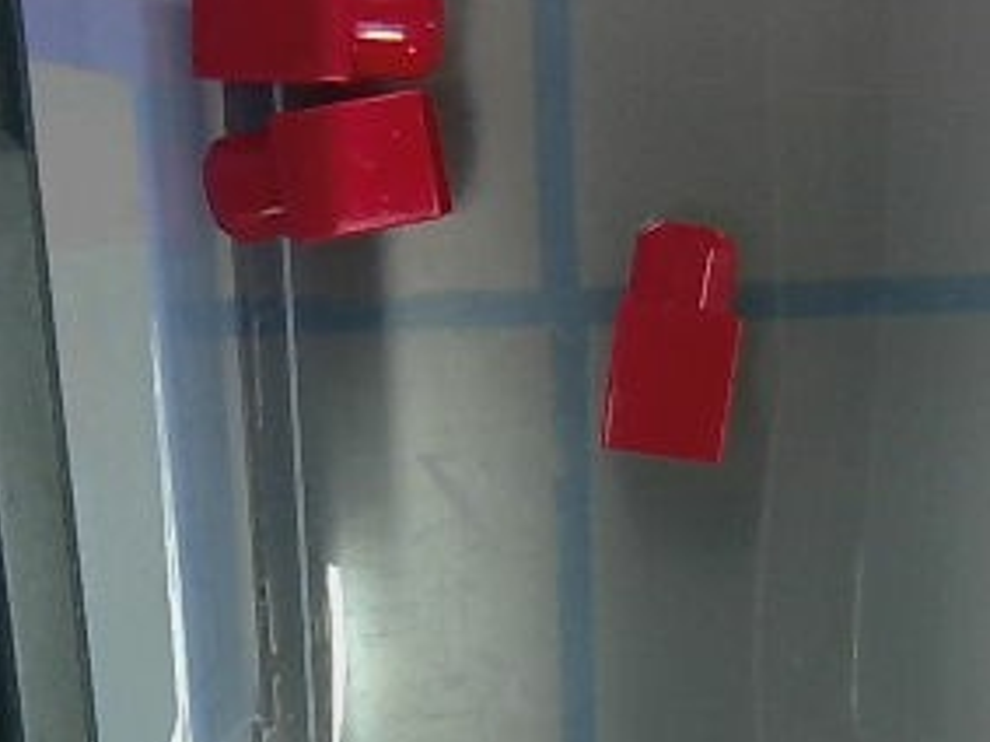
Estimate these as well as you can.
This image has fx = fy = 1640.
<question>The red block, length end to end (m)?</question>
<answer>0.059 metres</answer>
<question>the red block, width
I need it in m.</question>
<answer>0.032 metres</answer>
